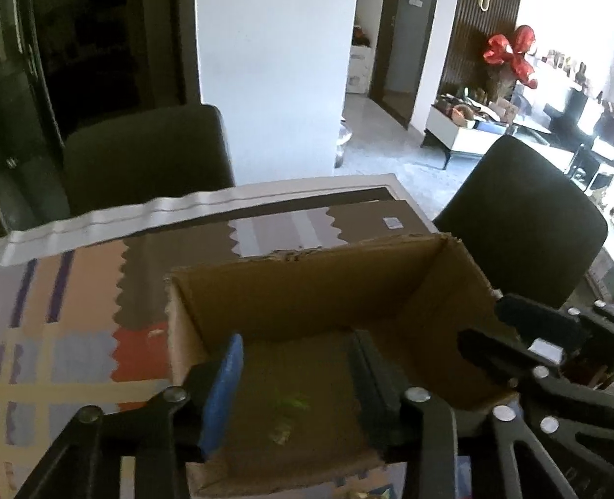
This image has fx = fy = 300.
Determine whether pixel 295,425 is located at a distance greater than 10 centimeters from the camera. Yes
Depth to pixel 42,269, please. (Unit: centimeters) The camera is 35.3 centimeters from pixel 42,269.
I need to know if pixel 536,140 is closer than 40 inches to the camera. No
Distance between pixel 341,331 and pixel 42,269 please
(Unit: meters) I'd say 0.477 meters.
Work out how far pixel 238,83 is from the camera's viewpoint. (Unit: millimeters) Looks like 1037 millimeters.
